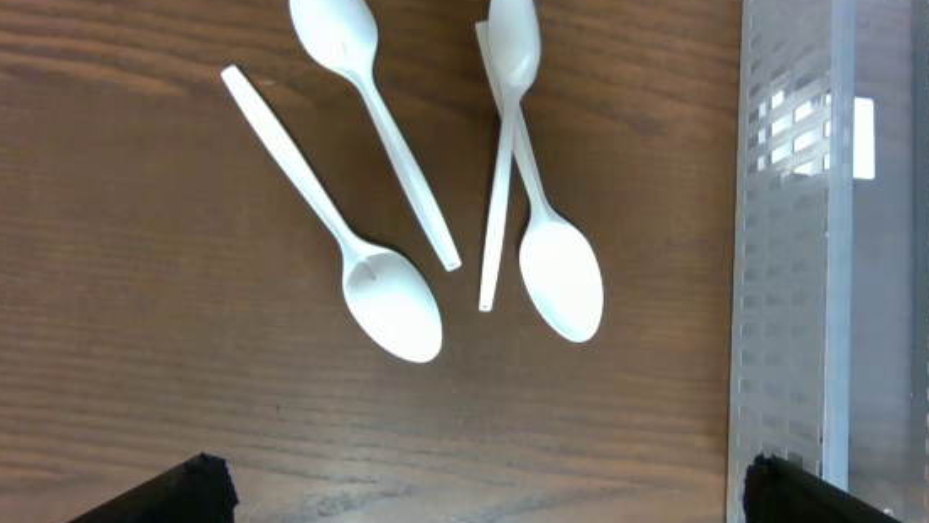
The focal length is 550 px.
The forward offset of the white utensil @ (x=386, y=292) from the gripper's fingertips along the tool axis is 0.159m.
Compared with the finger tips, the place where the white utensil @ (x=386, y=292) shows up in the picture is higher.
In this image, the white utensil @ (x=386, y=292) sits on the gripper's left.
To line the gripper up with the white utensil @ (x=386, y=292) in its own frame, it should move 0.044m left and 0.040m down.
